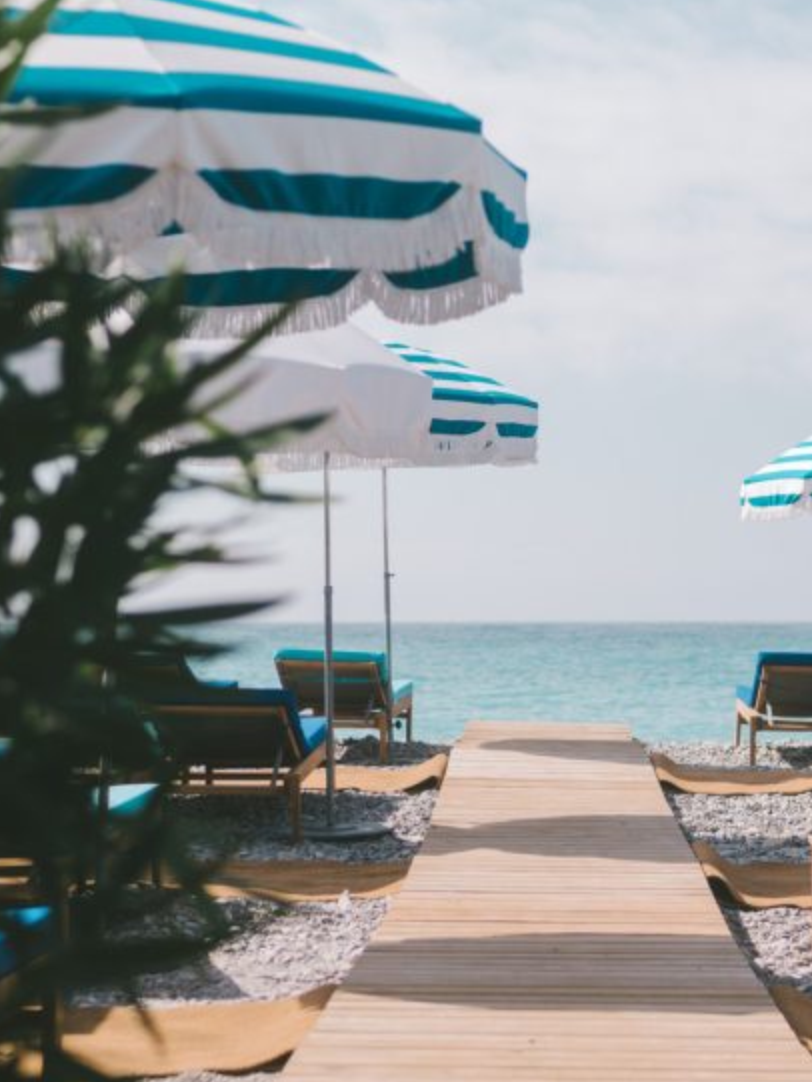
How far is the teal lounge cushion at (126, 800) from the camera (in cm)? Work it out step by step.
Endpoints: (92, 798), (156, 798)
True size ~ 25.6 cm
Apparent size = 156 - 92 = 64 px
Focal length ~ 1490 px
Distance from the camera = focal length * true size / apparent size = 1490 * 25.6 / 64 = 596.0 cm
